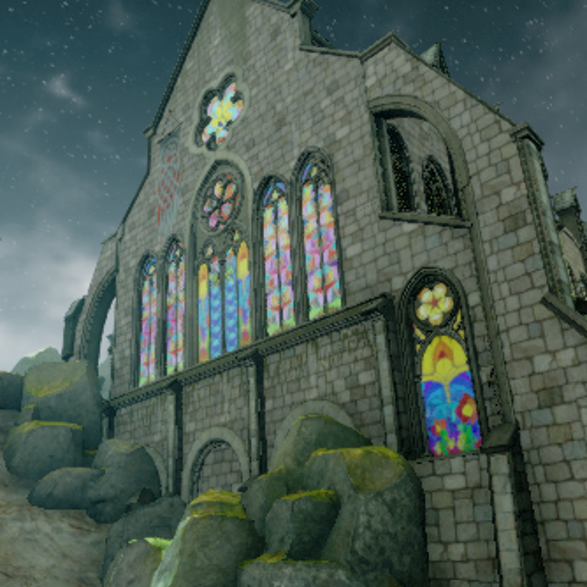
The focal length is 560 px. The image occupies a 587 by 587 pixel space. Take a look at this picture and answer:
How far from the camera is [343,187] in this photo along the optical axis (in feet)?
64.4

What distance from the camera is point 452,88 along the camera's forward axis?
1702 centimetres

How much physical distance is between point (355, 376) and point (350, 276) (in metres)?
3.42

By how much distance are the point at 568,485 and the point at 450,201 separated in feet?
45.3

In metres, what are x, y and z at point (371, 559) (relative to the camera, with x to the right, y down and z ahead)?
(1.72, 5.72, 11.71)

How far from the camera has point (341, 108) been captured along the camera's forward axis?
67.9 ft

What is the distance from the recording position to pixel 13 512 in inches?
765

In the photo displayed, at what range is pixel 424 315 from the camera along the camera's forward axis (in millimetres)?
18741

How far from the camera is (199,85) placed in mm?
28744

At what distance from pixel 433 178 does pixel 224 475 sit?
562 inches

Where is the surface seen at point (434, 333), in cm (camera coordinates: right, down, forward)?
(409, 112, 1565)

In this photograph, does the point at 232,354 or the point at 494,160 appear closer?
the point at 494,160

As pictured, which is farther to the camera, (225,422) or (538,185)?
(225,422)

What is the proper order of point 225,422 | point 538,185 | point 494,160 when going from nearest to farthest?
point 538,185 → point 494,160 → point 225,422

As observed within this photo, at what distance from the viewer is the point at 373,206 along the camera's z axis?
724 inches

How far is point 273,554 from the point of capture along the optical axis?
41.8ft

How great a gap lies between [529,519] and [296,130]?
16203 mm

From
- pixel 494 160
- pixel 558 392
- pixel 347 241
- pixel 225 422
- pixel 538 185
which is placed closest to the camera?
pixel 558 392

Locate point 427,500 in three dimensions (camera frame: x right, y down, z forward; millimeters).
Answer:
(3459, 5242, 13765)

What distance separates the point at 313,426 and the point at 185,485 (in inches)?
327

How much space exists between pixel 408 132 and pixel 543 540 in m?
15.6

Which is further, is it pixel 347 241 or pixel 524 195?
pixel 347 241

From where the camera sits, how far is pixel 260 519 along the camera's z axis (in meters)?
14.1
